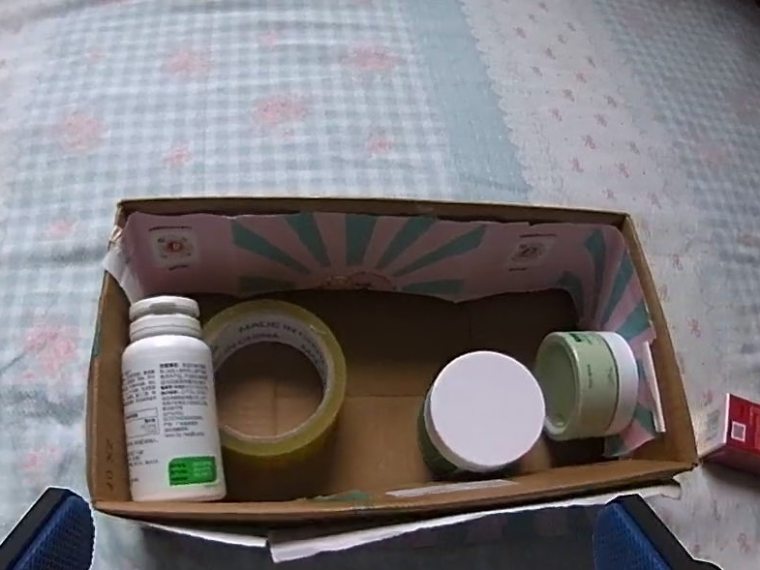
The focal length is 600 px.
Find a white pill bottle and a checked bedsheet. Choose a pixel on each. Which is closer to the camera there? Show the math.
White pill bottle: at (169, 404), depth: about 27.3 cm
Checked bedsheet: at (250, 75), depth: about 47.9 cm
Compare the depths: 27.3 < 47.9
Answer: white pill bottle
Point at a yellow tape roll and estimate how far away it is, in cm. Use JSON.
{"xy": [279, 389], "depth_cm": 36.6}
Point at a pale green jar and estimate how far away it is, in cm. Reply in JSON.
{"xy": [593, 381], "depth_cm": 32.4}
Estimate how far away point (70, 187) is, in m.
0.418
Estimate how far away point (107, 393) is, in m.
0.277
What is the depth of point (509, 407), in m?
0.327
